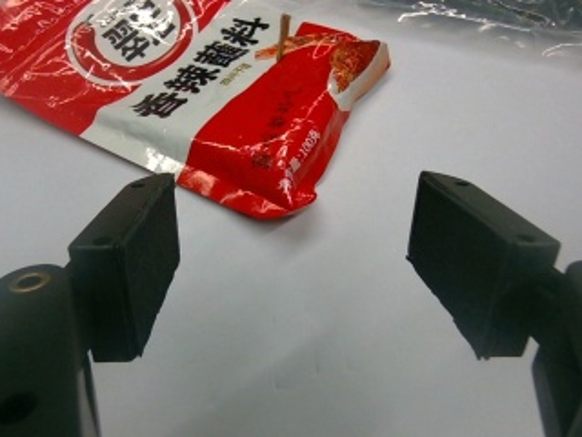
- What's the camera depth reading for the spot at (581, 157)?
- In camera coordinates, the spot at (581, 157) has a depth of 0.221 meters.
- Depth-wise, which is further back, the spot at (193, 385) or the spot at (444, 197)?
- Of the spot at (193, 385) and the spot at (444, 197), the one farther from the camera is the spot at (193, 385).
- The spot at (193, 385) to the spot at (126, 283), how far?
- The estimated distance from the spot at (126, 283) to the spot at (193, 385) is 0.079 meters.
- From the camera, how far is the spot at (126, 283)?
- The spot at (126, 283) has a depth from the camera of 0.072 meters.
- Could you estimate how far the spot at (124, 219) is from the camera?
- From the lens, the spot at (124, 219) is about 0.079 meters away.
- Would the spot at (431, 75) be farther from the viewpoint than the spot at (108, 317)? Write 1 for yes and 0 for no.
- 1
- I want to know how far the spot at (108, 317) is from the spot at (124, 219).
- From the spot at (108, 317) to the spot at (124, 219) it is 0.020 meters.
